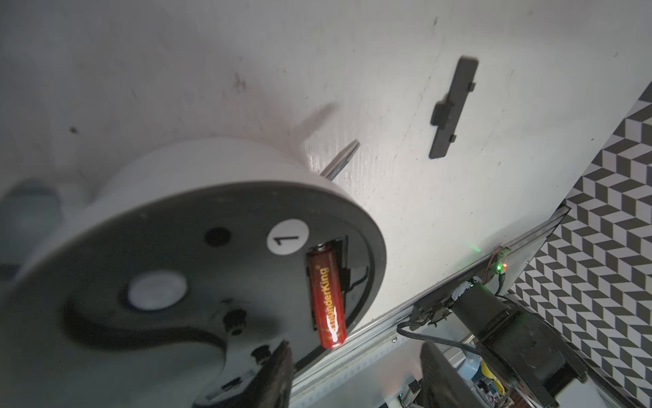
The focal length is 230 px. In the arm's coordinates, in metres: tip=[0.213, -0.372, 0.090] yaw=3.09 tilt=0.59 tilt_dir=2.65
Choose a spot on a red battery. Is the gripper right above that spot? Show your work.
Red battery: pixel (333, 340)
Where the gripper would land: (327, 323)
Gap right in the picture ~ 0.002 m
Gap up in the picture ~ -0.011 m
Picture right, in the arm's axes = (cos(yaw), sin(yaw)) = (cos(3.09), sin(3.09)) = (-0.999, 0.052)
Picture up, in the arm's axes = (-sin(yaw), cos(yaw)) = (-0.052, -0.999)
Move = gap right * picture right + gap up * picture up = 0.002 * (-0.999, 0.052) + (-0.011) * (-0.052, -0.999) = (-0.001, 0.011) m
Target = tip + move = (0.213, -0.372) + (-0.001, 0.011) = (0.212, -0.361) m
Distance to move = sqrt((-0.001)**2 + 0.011**2) = 0.011 m
Lined up (within 0.02 m)? 0.011 < 0.02, so yes
